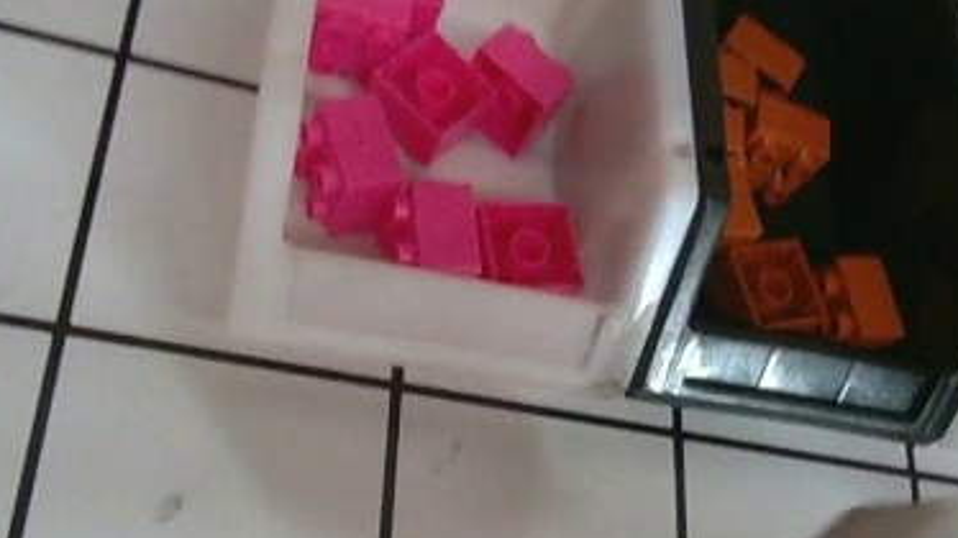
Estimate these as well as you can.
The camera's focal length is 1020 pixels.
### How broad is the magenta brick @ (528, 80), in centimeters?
3.3 cm.

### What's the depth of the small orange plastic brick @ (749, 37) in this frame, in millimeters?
385 mm.

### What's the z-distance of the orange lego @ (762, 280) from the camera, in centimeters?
35.8 cm.

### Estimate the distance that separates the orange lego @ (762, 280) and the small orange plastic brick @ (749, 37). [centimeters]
10.0 cm.

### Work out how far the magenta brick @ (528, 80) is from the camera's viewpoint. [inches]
13.4 in.

